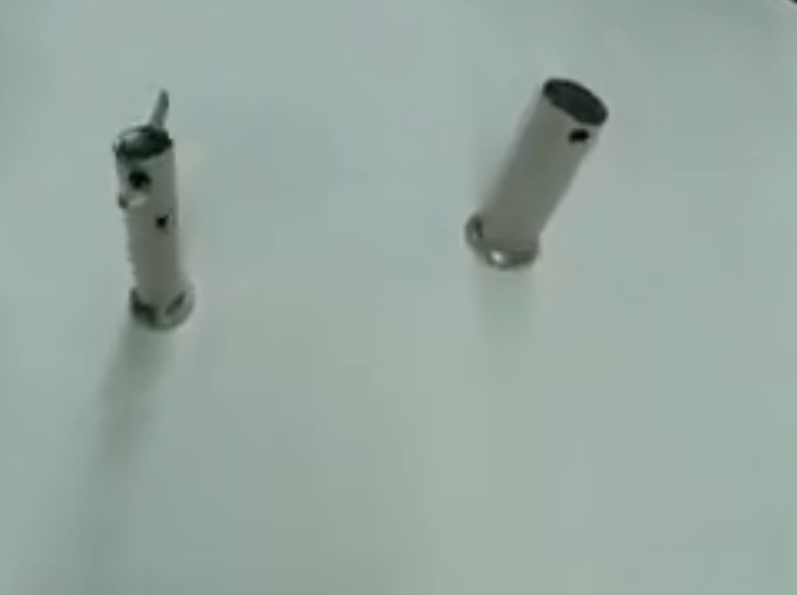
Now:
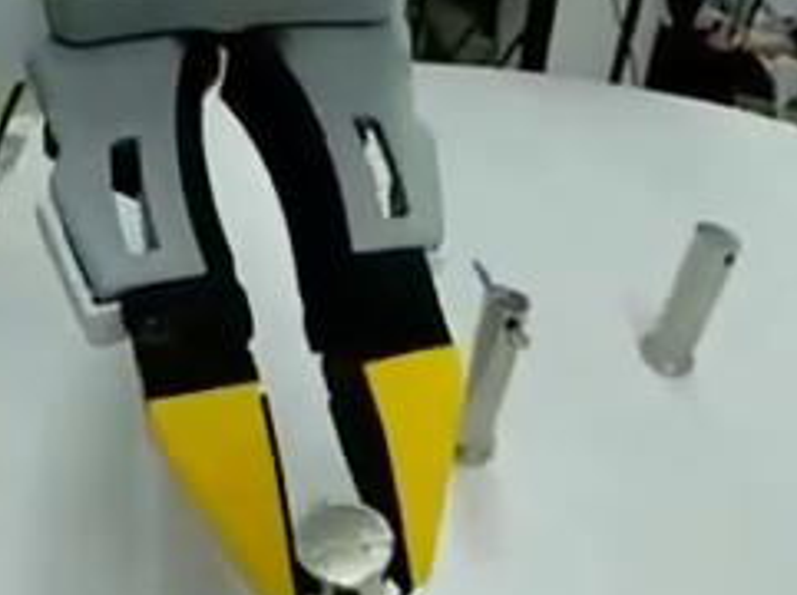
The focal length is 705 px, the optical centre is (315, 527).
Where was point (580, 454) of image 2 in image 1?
[302, 335]
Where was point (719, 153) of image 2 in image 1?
[755, 41]
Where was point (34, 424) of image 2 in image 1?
out of view
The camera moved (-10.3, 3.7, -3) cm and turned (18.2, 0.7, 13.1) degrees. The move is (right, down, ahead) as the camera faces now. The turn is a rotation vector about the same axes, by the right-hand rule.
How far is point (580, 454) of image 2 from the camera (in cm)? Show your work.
In image 1: (302, 335)
Lens distortion: too large to triangulate
Depth: about 23.3 cm
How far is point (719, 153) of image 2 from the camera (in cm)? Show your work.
In image 1: (755, 41)
Lens distortion: too large to triangulate
Depth: about 42.6 cm
